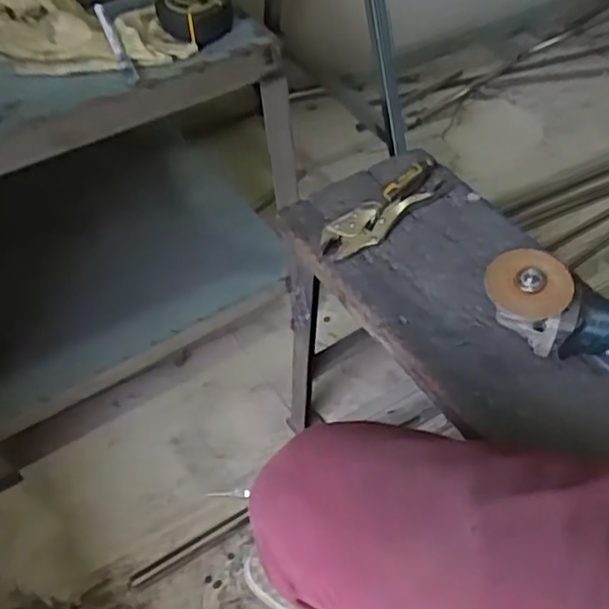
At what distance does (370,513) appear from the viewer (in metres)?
0.45

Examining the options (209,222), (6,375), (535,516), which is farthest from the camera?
(209,222)

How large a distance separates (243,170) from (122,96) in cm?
59.0

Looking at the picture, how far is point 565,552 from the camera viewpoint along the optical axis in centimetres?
40.7

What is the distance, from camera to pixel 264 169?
147.7cm

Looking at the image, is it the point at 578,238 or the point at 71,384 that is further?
the point at 578,238

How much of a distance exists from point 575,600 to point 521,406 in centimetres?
31.7

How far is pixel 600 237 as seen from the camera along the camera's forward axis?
4.387 feet

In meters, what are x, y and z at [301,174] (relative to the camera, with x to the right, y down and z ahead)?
(0.003, -0.280, 1.565)

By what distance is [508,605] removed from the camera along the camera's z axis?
39.4 cm

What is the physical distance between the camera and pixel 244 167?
143.9 centimetres

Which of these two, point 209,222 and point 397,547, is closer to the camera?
point 397,547

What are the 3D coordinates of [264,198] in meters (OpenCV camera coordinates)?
(-0.072, -0.207, 1.438)

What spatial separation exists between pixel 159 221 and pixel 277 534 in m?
0.79

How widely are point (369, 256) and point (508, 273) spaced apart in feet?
0.69

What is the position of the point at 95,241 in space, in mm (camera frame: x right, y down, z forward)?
(-316, -89, 1129)

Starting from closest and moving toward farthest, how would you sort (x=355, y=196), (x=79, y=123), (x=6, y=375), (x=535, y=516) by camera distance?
1. (x=535, y=516)
2. (x=79, y=123)
3. (x=355, y=196)
4. (x=6, y=375)

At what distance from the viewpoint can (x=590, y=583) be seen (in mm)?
391

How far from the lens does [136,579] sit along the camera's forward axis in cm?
99.4

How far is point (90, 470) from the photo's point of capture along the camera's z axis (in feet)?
3.81

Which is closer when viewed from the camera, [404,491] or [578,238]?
[404,491]

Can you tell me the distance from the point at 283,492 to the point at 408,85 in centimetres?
136.5

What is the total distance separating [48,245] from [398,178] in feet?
1.78
